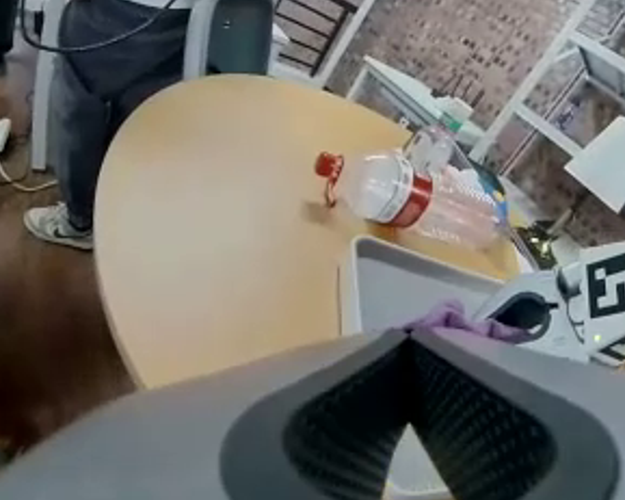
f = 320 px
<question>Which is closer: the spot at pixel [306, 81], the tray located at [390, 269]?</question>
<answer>Pretty sure it's the tray located at [390, 269].</answer>
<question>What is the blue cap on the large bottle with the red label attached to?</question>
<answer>The cap is red, not blue.</answer>
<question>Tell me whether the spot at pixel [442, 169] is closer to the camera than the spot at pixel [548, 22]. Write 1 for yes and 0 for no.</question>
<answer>1</answer>
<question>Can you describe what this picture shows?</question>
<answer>A gripper is over a light wooden table with plastic bottles and a tray on it, while a person in dark trousers is on the far side.</answer>
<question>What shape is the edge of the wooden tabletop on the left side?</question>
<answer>Curved and rounded</answer>
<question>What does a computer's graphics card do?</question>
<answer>It processes the images and video that are shown on the screen.</answer>
